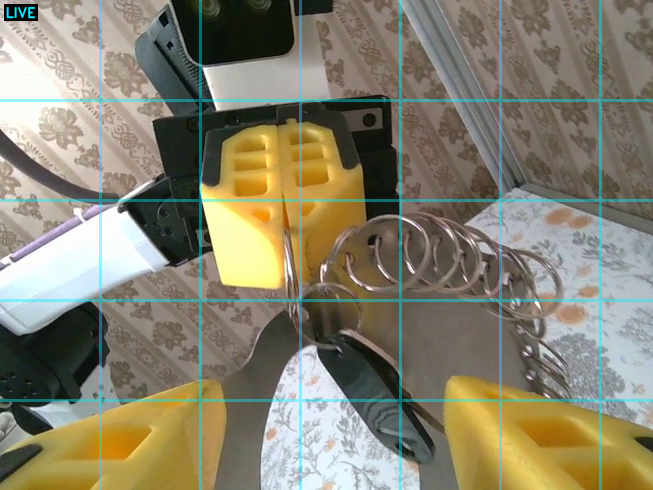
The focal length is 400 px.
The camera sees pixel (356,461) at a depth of 0.50 m.
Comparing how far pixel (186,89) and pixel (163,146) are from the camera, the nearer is pixel (163,146).
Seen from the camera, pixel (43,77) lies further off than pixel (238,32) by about 0.48 m.
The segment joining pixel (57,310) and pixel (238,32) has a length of 0.30 m.
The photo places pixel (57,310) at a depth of 0.33 m.
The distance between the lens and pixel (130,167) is 0.70 m.
